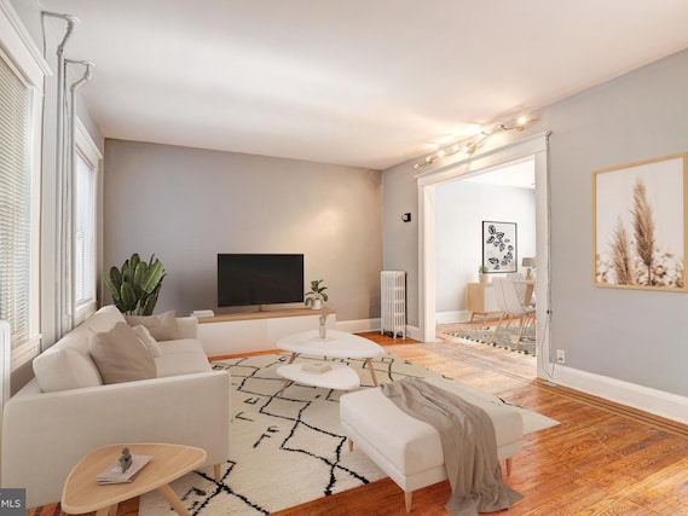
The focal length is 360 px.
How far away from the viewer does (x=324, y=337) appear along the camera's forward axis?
346 centimetres

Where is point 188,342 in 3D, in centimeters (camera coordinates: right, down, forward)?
(-144, 78, 329)

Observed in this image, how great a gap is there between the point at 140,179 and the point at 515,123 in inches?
172

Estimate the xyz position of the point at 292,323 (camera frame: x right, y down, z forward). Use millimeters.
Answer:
(-698, 867, 4802)

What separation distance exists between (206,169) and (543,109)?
13.0 ft

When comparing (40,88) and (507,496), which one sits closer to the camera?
(507,496)

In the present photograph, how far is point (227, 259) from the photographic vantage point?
4.69 meters

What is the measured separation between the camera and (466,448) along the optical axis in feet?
5.81

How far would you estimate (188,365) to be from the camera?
2605mm

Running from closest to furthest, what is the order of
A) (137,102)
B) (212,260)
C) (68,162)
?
1. (68,162)
2. (137,102)
3. (212,260)

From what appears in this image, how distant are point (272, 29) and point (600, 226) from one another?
9.83 ft

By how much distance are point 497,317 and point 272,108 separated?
5.81 m

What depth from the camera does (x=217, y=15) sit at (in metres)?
2.16

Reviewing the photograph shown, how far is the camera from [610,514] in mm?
1734

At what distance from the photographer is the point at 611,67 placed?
114 inches

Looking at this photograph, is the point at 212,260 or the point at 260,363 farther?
the point at 212,260

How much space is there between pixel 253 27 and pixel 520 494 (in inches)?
120

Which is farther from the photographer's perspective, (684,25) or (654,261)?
(654,261)

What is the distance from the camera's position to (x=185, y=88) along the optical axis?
3.08 metres

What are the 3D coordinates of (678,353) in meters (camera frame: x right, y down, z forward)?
(2.39, 0.69, 2.72)

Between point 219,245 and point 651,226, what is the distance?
4.50 meters

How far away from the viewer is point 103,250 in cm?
428

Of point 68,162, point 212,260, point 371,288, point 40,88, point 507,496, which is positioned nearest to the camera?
point 507,496
